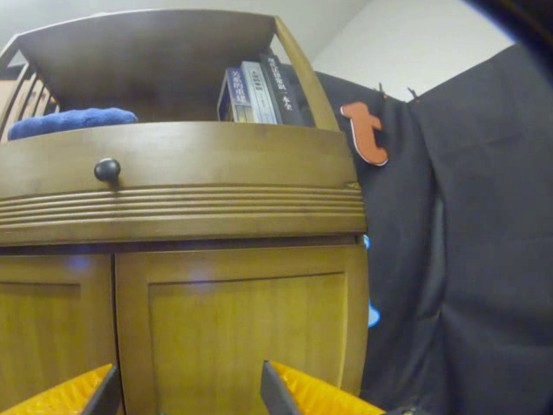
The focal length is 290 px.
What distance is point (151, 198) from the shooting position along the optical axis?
0.242 meters

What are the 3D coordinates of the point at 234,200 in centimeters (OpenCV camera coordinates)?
(-4.0, -0.7, 26.8)

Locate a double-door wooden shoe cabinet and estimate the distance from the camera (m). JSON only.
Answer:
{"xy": [144, 193], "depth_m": 0.241}

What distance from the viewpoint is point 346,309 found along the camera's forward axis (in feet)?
0.924

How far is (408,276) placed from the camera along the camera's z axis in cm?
87.1

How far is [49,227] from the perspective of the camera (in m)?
0.196

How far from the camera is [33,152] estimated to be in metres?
0.218

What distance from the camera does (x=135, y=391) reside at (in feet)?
0.594

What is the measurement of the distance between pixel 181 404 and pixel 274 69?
2.219 feet

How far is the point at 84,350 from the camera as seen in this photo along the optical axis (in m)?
0.177

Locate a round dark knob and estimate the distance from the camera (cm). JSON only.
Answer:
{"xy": [106, 169], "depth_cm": 22.1}

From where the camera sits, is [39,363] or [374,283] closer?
[39,363]

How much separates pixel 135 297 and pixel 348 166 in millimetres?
293

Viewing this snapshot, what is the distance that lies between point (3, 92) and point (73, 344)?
92.7cm

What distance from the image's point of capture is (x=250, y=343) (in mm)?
238

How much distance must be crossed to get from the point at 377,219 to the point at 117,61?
35.74 inches

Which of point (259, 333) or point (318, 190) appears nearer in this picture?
point (259, 333)

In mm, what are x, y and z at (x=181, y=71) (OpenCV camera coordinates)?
(-216, -431, 650)

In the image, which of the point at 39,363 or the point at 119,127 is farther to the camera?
the point at 119,127
